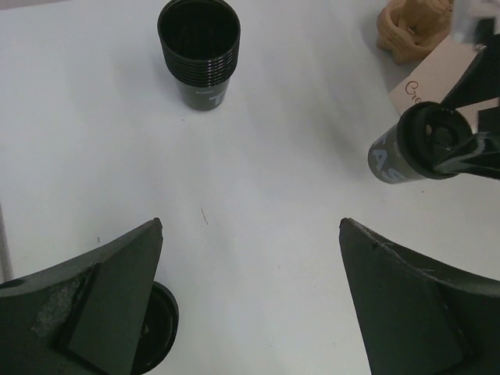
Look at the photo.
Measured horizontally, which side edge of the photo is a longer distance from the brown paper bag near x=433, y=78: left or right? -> left
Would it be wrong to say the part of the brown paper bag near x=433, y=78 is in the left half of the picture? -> yes
